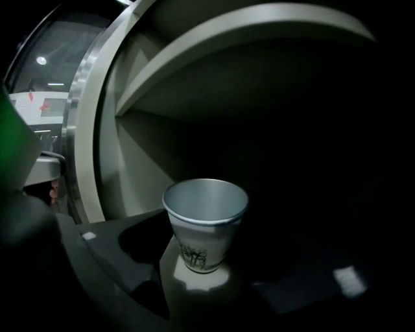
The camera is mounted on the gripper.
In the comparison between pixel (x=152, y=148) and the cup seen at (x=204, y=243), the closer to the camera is the cup seen at (x=204, y=243).
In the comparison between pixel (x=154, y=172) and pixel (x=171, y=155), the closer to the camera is pixel (x=154, y=172).
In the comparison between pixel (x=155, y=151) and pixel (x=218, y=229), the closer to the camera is pixel (x=218, y=229).
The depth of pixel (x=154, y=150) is eighteen centimetres.
